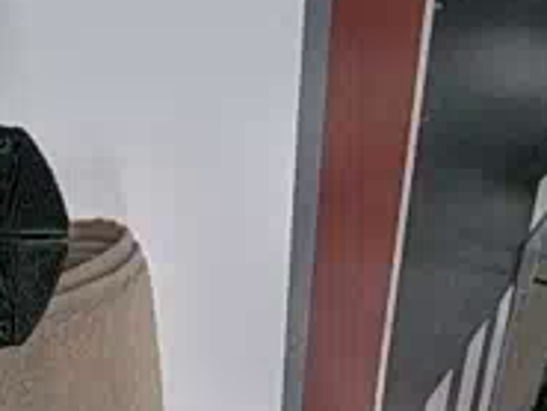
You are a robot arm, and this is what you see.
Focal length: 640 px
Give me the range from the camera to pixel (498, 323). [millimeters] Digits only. 6298
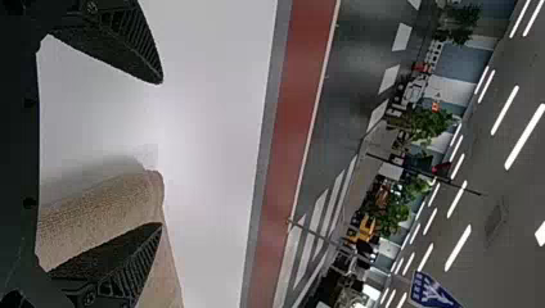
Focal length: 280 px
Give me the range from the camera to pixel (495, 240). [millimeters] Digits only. 4473
